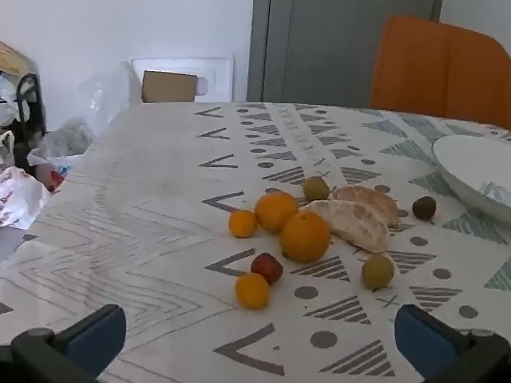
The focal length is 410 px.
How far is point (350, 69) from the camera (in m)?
1.786
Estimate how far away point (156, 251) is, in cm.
32.5
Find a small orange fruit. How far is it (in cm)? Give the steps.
Position in the image: (304, 239)
Edges: (294, 260), (316, 214)
Span in pixels = √((316 - 294)² + (260 - 214)²) = 51 px
Actual span ≈ 4.1 cm
Distance = focal length · actual span / span in pixels = 410 · 4.1 / 51 = 33.0 cm
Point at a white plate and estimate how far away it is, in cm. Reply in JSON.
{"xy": [490, 175], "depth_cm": 48.6}
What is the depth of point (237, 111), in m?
0.608
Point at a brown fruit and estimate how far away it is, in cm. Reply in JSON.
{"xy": [267, 266], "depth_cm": 30.0}
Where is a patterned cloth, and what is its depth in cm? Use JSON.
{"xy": [133, 232], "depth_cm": 34.2}
